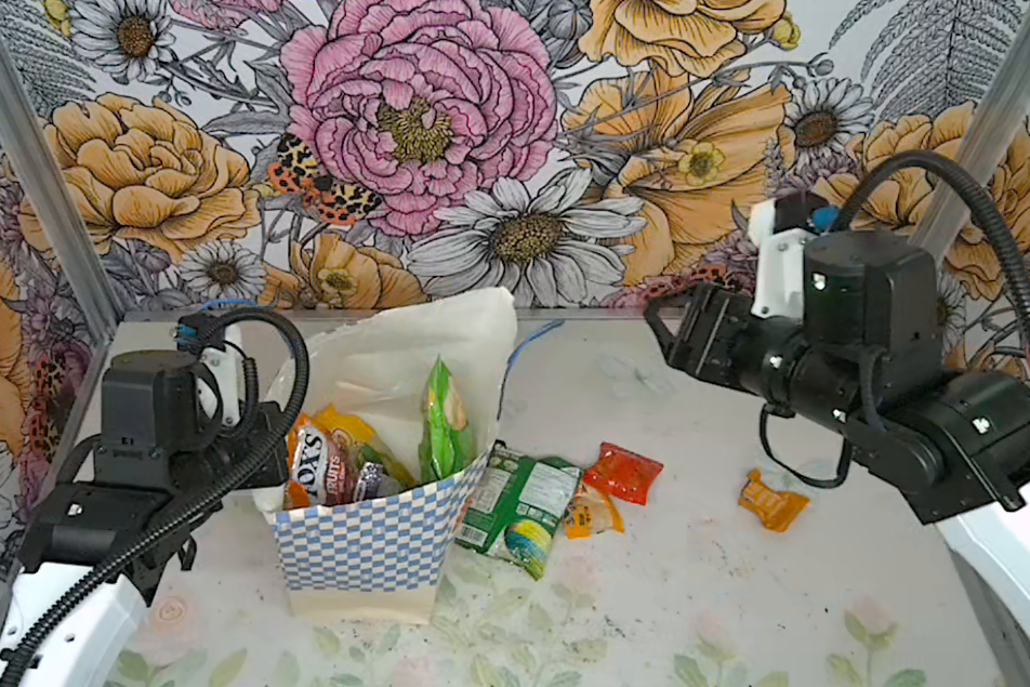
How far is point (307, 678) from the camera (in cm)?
88.4
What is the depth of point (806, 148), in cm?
106.2
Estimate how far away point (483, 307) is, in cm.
89.1
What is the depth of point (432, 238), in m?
1.161
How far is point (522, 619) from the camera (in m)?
0.933
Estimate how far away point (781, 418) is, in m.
0.579
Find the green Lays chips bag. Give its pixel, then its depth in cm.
(445, 447), 84.4 cm
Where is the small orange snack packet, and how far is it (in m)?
(778, 512), 1.012 m
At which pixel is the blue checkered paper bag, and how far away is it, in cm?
(384, 558), 78.1 cm
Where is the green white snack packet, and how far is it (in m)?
(515, 506), 0.986 m
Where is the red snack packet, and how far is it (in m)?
(619, 473), 1.015 m
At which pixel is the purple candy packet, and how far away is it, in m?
(372, 483), 0.857 m
